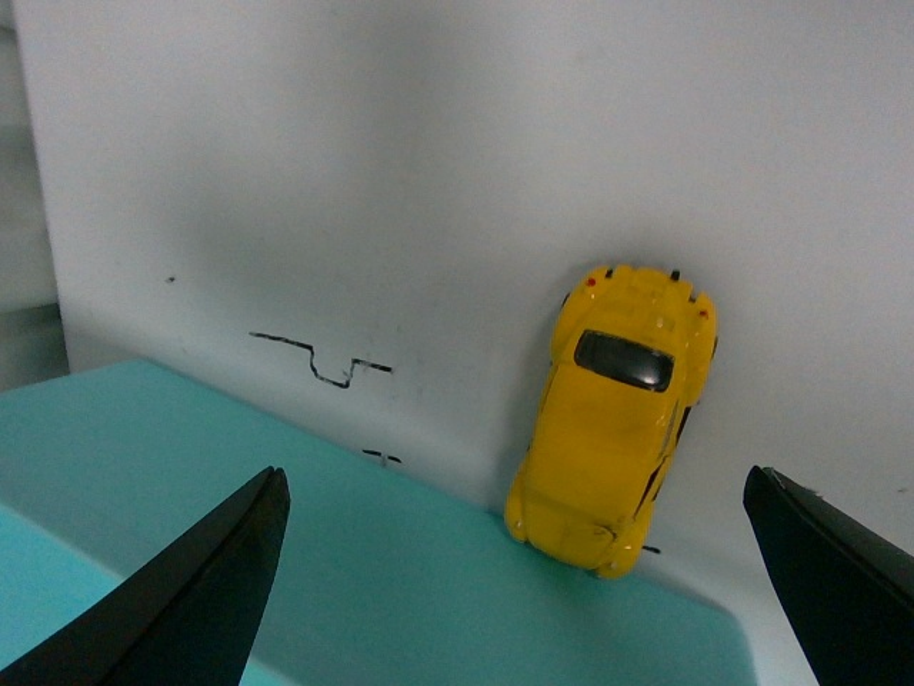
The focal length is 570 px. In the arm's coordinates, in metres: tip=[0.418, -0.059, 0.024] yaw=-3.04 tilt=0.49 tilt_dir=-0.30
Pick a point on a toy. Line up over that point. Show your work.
Toy: pixel (619, 415)
Spot straight below the gripper: (591, 360)
Offset right in the image ≈ 0.010 m
Offset up in the image ≈ -0.012 m
Image right, in the arm's axes = (cos(yaw), sin(yaw)) = (cos(-3.04), sin(-3.04)) = (-0.995, -0.101)
Image up, in the arm's axes = (-sin(yaw), cos(yaw)) = (0.101, -0.995)
Move = offset right * image right + offset up * image up = 0.010 * (-0.995, -0.101) + (-0.012) * (0.101, -0.995) = (-0.011, 0.011) m
Target = tip + move = (0.418, -0.059) + (-0.011, 0.011) = (0.407, -0.048) m
Distance to move = sqrt((-0.011)^2 + 0.011^2) = 0.016 m
Lined up to begin with (within 0.02 m)? 0.016 < 0.02, so yes
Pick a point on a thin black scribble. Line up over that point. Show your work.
Thin black scribble: pixel (313, 368)
Spot straight below the gripper: (591, 360)
Offset right in the image ≈ -0.120 m
Offset up in the image ≈ -0.035 m
Image right, in the arm's axes = (cos(yaw), sin(yaw)) = (cos(-3.04), sin(-3.04)) = (-0.995, -0.101)
Image up, in the arm's axes = (-sin(yaw), cos(yaw)) = (0.101, -0.995)
Move = offset right * image right + offset up * image up = -0.120 * (-0.995, -0.101) + (-0.035) * (0.101, -0.995) = (0.116, 0.047) m
Target = tip + move = (0.418, -0.059) + (0.116, 0.047) = (0.534, -0.012) m
Distance to move = sqrt(0.116^2 + 0.047^2) = 0.125 m
Lined up to begin with (within 0.02 m)? 0.125 >= 0.02, so no
